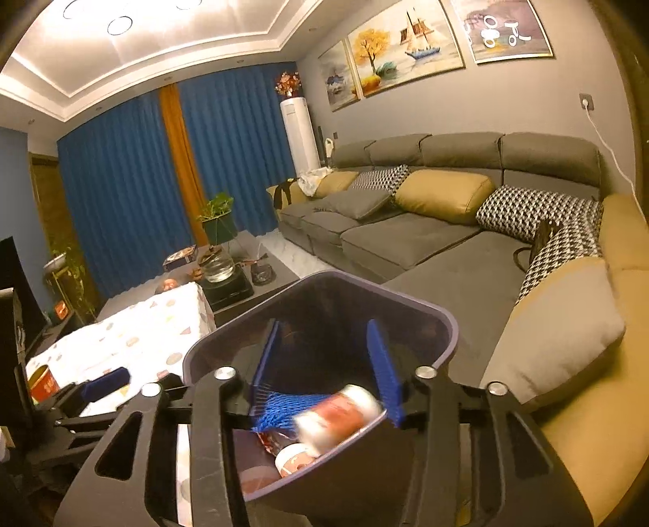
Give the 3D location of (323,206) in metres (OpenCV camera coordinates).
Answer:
(0.003, -0.485, 2.019)

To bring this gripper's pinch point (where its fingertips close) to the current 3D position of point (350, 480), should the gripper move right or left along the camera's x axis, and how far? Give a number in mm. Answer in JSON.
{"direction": "right", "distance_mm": 20}

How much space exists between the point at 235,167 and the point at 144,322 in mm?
2975

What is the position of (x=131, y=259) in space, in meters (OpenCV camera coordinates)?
(-2.490, -0.085, 2.571)

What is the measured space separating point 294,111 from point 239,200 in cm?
137.5

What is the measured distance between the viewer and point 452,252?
95.5 cm

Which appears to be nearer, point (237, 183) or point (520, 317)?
point (520, 317)

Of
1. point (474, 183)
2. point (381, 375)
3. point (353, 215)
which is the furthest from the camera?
point (353, 215)

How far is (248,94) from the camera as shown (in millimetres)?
2701

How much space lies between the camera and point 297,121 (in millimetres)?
2806

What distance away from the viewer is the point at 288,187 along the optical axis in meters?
2.65

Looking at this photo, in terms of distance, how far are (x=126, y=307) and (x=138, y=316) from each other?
2.45 metres

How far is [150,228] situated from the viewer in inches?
103.33

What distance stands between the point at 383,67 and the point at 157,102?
8.924 feet

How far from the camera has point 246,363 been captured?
0.278ft

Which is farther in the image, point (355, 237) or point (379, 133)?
point (379, 133)

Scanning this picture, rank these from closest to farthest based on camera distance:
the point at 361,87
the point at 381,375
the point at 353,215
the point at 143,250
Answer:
the point at 381,375 < the point at 353,215 < the point at 361,87 < the point at 143,250

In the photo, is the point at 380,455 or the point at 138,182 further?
the point at 138,182

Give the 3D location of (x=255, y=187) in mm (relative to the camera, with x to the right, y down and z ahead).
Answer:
(-891, -1042, 3151)

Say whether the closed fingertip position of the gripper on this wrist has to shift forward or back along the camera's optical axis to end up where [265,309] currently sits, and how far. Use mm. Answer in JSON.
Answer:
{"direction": "forward", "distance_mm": 191}

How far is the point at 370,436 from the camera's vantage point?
0.12m

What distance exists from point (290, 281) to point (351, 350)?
2.326 feet

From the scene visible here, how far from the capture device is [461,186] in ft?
3.91

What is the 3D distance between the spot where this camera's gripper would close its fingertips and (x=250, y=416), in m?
0.07

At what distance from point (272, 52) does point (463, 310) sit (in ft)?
11.47

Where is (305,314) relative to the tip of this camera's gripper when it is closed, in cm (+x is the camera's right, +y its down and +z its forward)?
(-2.5, 3.1, 21.4)

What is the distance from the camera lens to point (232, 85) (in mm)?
2554
